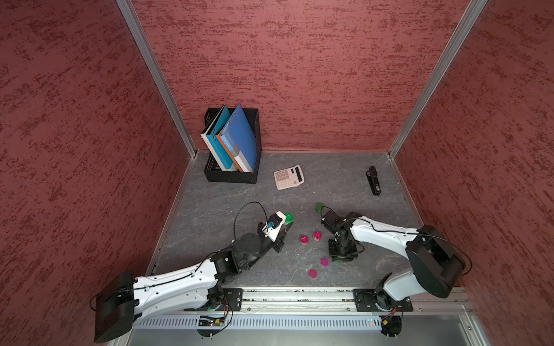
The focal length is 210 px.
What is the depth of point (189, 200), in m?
1.025
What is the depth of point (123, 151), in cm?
73.2
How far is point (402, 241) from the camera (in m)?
0.485
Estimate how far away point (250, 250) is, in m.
0.539
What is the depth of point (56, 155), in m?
0.518
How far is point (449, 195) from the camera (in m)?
0.847
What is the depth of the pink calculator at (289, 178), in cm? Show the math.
Endpoints: (275, 181), (303, 174)
Real span ≈ 15.2 cm
Span in pixels = √((303 − 275)² + (181 − 174)²) = 29 px
Distance from the camera = focal length × real span ÷ span in pixels = 210 × 15.2 ÷ 29 = 110.1 cm
